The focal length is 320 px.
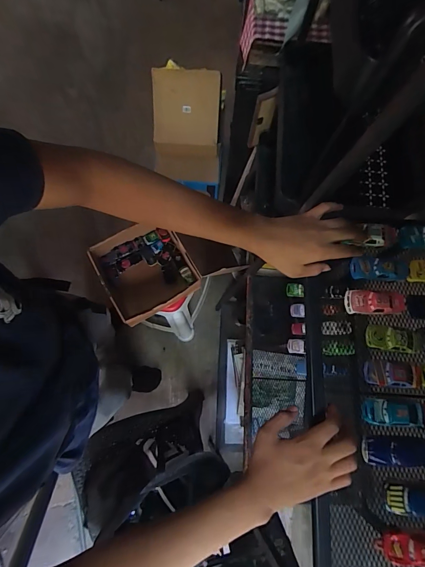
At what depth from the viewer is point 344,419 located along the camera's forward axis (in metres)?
0.437

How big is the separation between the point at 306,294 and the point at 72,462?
0.662 m

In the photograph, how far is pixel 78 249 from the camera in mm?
1289

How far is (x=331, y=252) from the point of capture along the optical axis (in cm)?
44.4

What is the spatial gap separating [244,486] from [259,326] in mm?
859

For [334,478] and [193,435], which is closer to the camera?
[334,478]

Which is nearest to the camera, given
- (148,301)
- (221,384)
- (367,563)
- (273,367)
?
(367,563)

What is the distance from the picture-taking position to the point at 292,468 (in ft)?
1.287

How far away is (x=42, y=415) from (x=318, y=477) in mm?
332

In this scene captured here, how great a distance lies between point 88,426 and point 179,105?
1153 millimetres

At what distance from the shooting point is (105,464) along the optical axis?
857 millimetres

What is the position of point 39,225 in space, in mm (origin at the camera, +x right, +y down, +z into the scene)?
(-661, -223, 1224)

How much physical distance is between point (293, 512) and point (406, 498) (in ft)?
3.866

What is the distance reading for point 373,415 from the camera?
1.402 feet

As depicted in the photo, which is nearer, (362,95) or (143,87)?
(362,95)

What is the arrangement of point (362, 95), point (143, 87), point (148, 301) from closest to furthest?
1. point (362, 95)
2. point (148, 301)
3. point (143, 87)

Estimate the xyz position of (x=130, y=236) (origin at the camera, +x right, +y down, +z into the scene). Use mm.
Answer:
(-269, -154, 1049)

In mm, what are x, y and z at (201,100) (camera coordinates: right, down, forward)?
(-42, -694, 1217)

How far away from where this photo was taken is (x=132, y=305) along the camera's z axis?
102.2 cm

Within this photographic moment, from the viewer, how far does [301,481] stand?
38.9cm

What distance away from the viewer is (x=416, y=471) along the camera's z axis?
428mm

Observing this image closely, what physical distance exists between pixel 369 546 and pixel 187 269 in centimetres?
78.5
